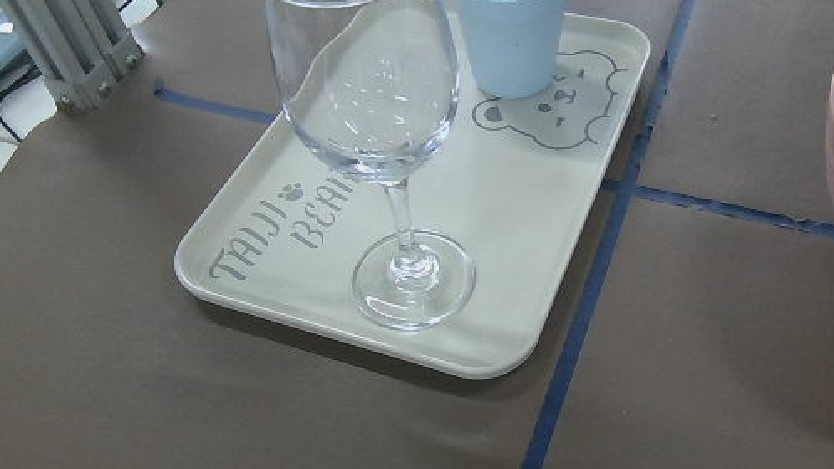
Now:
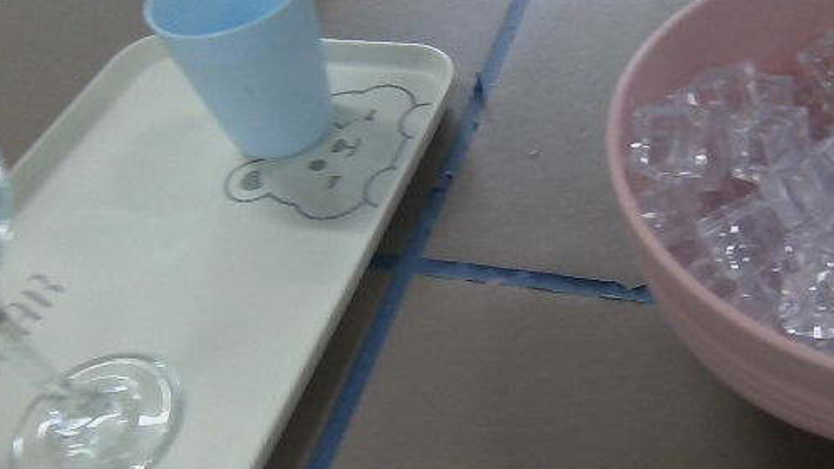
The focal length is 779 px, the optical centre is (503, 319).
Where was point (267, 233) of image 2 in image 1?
[514, 155]
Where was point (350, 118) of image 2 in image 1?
[565, 73]
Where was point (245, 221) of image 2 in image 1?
[495, 144]
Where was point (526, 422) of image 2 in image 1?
[730, 302]
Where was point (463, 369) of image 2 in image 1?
[679, 263]
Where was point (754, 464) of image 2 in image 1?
out of view
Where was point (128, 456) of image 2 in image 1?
[441, 300]
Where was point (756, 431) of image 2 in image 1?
out of view
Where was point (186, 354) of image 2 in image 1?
[469, 235]
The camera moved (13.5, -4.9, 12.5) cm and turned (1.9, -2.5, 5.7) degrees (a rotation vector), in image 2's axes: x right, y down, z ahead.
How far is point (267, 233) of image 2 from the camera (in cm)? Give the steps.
In image 1: (514, 155)
Lens distortion: small
Corrected for the turn = (514, 155) rotated by (-1.9, 2.5, -5.7) degrees = (533, 180)
Shift in x = 533 - 267 = 266 px
Pixels from centre = 533 - 503 = 30 px
Depth = (focal length * move right - pixels from centre * move ahead) / shift = (779 * 13.5 - 30 * 12.5) / 266 = (10516.5 - 375) / 266 = 10141.5 / 266 = 38.1 cm
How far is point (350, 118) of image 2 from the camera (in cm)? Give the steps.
In image 1: (565, 73)
Lens distortion: small
Corrected for the turn = (565, 73) rotated by (-1.9, 2.5, -5.7) degrees = (575, 94)
Shift in x = 575 - 350 = 225 px
Pixels from centre = 575 - 503 = 72 px
Depth = (focal length * move right - pixels from centre * move ahead) / shift = (779 * 13.5 - 72 * 12.5) / 225 = (10516.5 - 900) / 225 = 9616.5 / 225 = 42.7 cm
